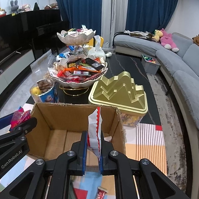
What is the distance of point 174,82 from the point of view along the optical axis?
957 mm

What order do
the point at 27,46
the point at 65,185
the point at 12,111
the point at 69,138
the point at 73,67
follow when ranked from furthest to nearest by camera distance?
the point at 27,46 → the point at 12,111 → the point at 73,67 → the point at 69,138 → the point at 65,185

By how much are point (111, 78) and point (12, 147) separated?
1.038 ft

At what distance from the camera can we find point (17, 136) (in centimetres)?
8.8

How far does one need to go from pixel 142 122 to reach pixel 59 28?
2193 mm

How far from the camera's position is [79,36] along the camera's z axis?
38.8cm

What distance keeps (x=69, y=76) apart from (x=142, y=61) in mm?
1477

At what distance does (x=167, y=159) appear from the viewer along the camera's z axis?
0.608 m

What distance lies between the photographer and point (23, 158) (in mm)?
253

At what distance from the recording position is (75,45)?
434 millimetres

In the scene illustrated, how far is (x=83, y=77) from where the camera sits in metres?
0.439

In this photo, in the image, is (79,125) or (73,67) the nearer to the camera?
(79,125)

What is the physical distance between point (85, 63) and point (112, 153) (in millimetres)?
509

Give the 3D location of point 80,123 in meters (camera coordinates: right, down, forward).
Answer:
(-0.058, 0.073, 0.306)

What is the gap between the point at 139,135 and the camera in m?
0.366

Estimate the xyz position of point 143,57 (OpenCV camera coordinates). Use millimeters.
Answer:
(729, -691, 1469)

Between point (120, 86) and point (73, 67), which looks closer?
point (120, 86)

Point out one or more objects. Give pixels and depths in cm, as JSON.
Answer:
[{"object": "jar", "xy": [44, 89], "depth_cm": 37.1}, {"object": "tiered snack stand", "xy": [77, 71], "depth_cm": 42.5}, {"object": "desk", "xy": [123, 64], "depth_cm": 76.1}, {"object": "white packet", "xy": [94, 124], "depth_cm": 10.9}, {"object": "lidded tin", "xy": [118, 91], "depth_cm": 30.9}]
